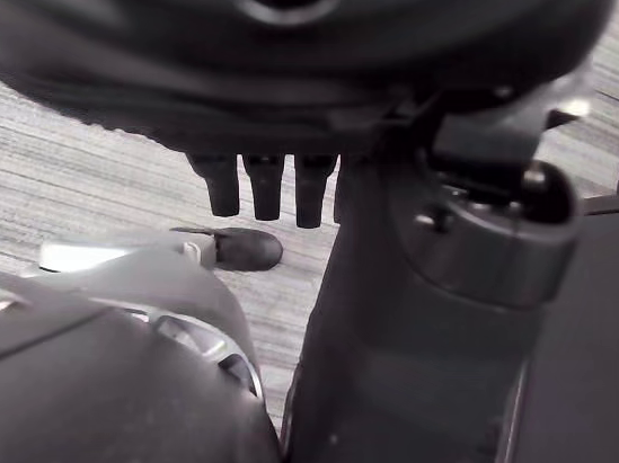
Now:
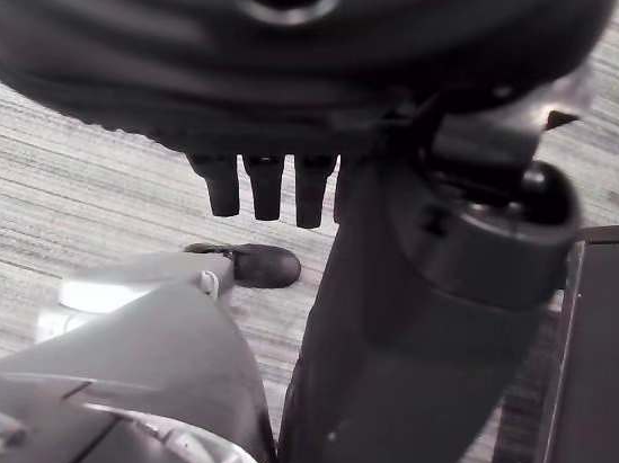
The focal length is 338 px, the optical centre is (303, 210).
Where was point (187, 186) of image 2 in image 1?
moved
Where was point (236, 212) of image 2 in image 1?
on the gripper
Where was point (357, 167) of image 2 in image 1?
on the gripper
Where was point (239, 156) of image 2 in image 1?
on the gripper
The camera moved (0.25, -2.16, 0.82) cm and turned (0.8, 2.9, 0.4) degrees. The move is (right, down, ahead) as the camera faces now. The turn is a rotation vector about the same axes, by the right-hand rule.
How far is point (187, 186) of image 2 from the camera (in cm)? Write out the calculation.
Same point in image 1: it moved, so can't triangulate
Estimated depth ≈ 5.1 cm
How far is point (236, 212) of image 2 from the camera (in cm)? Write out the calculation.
Same point in image 1: it moves with the camera, so can't triangulate
Estimated depth ≈ 5.9 cm
